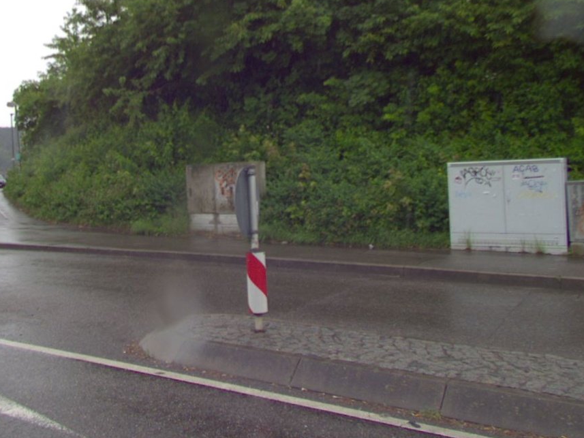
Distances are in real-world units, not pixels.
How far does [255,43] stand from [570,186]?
7.30 metres

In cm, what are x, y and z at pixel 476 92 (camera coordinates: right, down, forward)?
(403, -277, 1623)

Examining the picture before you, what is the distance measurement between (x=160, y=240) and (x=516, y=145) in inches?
304

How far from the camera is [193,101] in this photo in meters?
18.6

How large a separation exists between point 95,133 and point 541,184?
14.9 meters

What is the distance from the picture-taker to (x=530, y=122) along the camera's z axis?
1593cm

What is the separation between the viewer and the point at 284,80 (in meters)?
18.1

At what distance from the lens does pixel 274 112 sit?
17323mm

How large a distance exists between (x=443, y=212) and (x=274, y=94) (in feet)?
19.0

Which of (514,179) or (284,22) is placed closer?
(514,179)

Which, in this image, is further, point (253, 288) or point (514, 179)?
point (253, 288)

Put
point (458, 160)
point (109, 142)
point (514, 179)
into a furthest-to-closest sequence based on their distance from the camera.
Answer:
point (109, 142) > point (458, 160) > point (514, 179)

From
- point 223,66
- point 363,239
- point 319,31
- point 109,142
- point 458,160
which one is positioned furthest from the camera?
point 109,142

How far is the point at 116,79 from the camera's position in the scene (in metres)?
19.3

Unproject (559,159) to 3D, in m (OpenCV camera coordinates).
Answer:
(4.30, -0.99, 12.34)

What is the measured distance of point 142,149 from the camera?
17516mm

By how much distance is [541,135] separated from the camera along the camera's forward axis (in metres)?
15.3

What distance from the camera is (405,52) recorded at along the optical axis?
1545 cm

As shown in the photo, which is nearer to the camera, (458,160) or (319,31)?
(458,160)

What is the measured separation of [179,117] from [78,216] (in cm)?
376

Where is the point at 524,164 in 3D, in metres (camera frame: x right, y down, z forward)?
(3.80, -0.92, 12.46)

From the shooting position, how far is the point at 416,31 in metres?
15.9

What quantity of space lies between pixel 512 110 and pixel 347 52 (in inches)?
142
